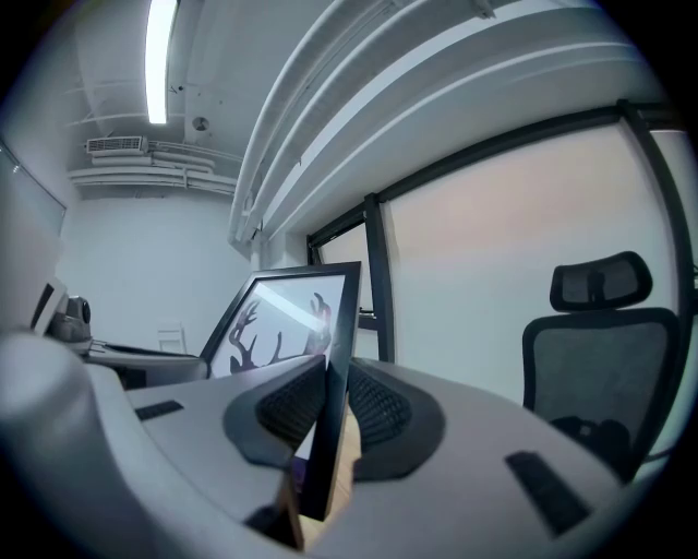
Is the spot at pixel (x=301, y=238) out past 90 centimeters from the camera? Write 1 for yes and 0 for no.
1
Along the viewing direction, how far away is the spot at pixel (x=213, y=164) (cm)? Just the number.
165.3
How far does the spot at pixel (x=378, y=271) lie from the point of view of this shot (cm)? Just the number.
104.7
Estimate how far from the lens the spot at pixel (x=316, y=131) is. Use cm. Just the number.
71.9
Need depth of the spot at pixel (x=311, y=156) from the camera. Use cm. Just the number.
93.4
